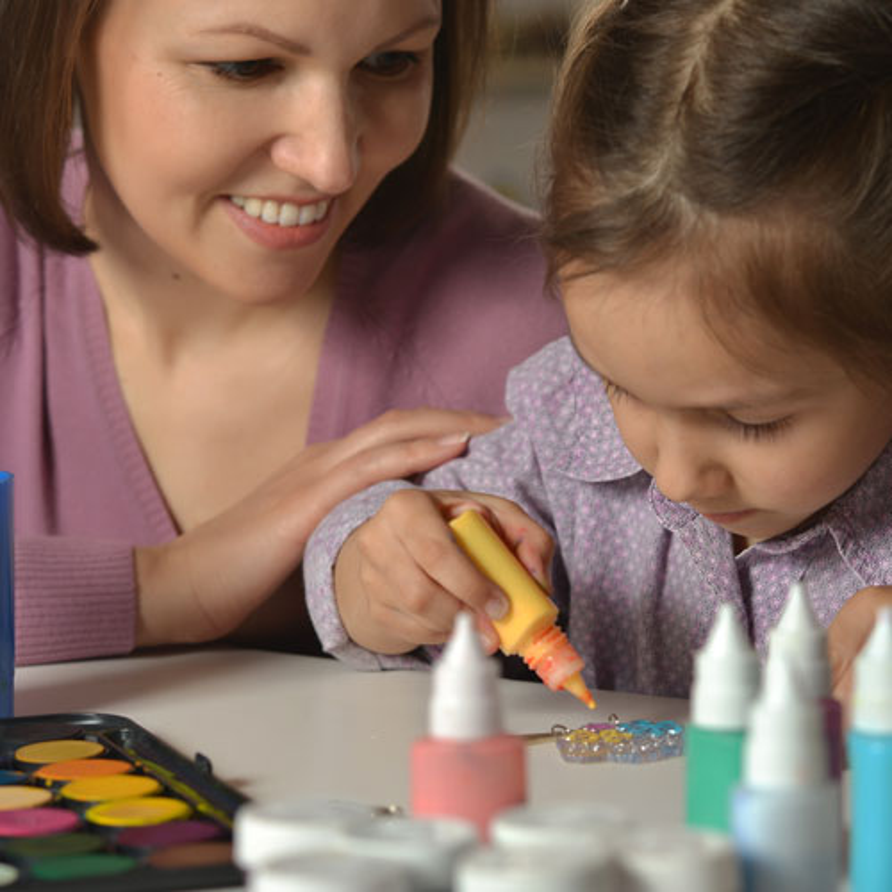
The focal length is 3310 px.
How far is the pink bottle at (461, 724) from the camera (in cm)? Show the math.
Opposite edges: (466, 612), (466, 823)
Physical size ≈ 5.6 cm
Size in pixels = 823 - 612 = 211 px
Distance from the camera = focal length × physical size / size in pixels = 3310 × 5.6 / 211 = 87.8 cm
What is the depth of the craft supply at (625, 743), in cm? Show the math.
Opposite edges: (554, 740), (683, 740)
Physical size ≈ 4.2 cm
Size in pixels = 683 - 554 = 129 px
Distance from the camera = focal length × physical size / size in pixels = 3310 × 4.2 / 129 = 107.8 cm
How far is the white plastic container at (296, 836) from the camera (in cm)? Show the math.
Opposite edges: (233, 850), (376, 813)
Physical size ≈ 3.8 cm
Size in pixels = √((376 - 233)² + (850 - 813)²) = 148 px
Distance from the camera = focal length × physical size / size in pixels = 3310 × 3.8 / 148 = 85.0 cm
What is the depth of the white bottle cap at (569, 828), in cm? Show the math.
Opposite edges: (491, 825), (632, 826)
Physical size ≈ 3.6 cm
Size in pixels = √((632 - 491)² + (826 - 825)²) = 141 px
Distance from the camera = focal length × physical size / size in pixels = 3310 × 3.6 / 141 = 84.5 cm
